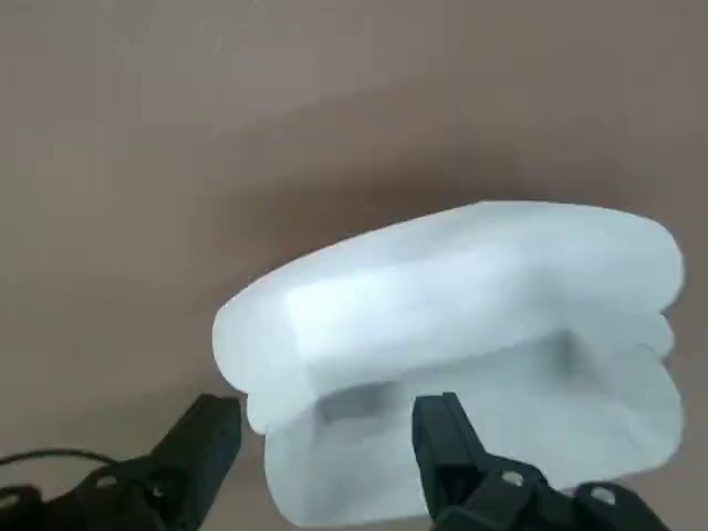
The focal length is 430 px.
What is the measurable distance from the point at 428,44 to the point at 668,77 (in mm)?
82

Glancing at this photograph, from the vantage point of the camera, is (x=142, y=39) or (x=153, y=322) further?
(x=153, y=322)

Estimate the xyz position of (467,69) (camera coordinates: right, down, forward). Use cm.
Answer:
(3.7, -6.7, 14.2)

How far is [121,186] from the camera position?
15.7cm

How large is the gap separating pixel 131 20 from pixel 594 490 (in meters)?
0.183

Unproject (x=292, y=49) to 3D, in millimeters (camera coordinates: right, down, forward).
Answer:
(-21, -73, 140)

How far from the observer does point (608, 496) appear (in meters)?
0.087

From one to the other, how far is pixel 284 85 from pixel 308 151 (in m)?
0.023

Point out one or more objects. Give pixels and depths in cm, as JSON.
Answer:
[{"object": "box", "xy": [465, 333], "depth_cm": 16.8}]

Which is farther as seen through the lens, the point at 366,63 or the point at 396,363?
the point at 396,363

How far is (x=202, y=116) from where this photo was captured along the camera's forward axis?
148 millimetres

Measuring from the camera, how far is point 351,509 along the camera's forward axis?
154 millimetres

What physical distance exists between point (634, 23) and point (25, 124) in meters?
0.208

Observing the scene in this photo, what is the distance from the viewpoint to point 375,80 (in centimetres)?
14.3

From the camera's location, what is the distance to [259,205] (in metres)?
0.159

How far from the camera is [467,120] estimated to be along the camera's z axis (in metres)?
0.148

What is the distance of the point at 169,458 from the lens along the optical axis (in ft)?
0.331
